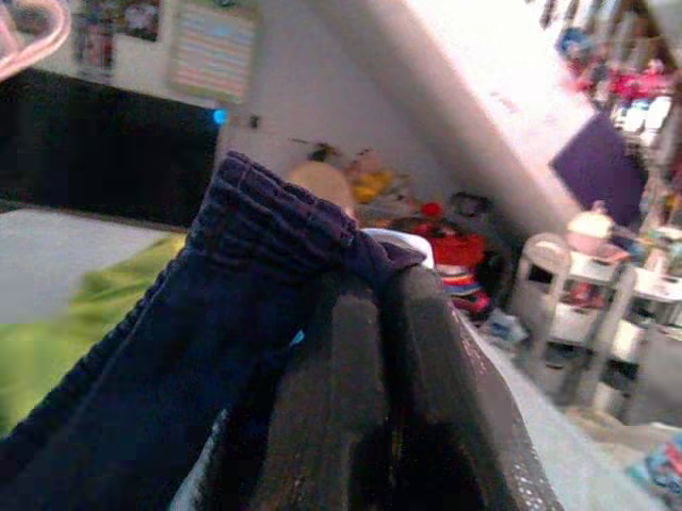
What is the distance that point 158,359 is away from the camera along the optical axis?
9.3 centimetres

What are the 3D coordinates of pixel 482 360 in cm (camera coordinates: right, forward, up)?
(2.2, 6.6, -1.7)

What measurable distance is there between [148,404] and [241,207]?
1.79 inches

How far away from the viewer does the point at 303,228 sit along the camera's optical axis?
94 millimetres

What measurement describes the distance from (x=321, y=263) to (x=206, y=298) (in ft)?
0.087

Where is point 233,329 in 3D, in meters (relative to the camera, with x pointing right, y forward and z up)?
(-0.023, 0.096, -0.018)

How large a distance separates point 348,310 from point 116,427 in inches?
2.18

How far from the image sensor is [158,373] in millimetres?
92

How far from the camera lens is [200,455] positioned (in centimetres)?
9.1

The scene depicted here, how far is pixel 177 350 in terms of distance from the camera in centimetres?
9.4

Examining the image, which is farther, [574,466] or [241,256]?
[574,466]

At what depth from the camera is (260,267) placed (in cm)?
9.5

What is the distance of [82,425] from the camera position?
0.088 metres

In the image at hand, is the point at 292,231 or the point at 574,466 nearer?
the point at 292,231

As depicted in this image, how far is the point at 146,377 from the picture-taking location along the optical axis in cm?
9.2

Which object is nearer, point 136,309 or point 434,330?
point 434,330
